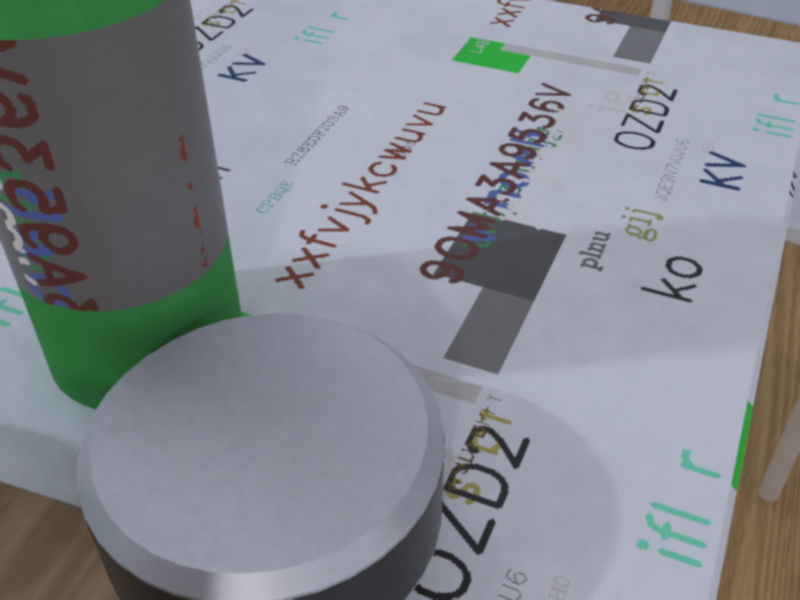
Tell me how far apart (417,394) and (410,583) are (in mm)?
43

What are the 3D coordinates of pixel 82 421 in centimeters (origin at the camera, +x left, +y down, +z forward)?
(9.1, 3.5, 25.8)

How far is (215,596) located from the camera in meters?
0.18

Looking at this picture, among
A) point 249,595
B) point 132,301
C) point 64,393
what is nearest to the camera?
point 249,595

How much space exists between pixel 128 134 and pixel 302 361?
0.07 metres

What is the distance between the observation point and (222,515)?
190mm

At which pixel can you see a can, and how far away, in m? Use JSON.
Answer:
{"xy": [266, 466], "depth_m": 0.199}

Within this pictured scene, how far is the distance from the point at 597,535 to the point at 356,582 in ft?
0.24

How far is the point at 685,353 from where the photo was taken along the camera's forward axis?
0.28 m

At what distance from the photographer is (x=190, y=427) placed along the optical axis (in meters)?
0.21

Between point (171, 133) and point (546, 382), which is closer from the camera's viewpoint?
point (171, 133)

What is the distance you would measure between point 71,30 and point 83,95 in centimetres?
1.5

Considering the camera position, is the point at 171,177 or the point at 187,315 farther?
the point at 187,315

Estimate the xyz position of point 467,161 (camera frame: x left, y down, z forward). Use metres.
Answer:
(-0.027, -0.055, 0.359)

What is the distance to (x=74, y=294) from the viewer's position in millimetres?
230

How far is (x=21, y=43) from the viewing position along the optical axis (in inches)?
7.26

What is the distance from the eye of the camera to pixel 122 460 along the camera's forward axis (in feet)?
0.66

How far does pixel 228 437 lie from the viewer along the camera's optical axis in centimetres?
20.6
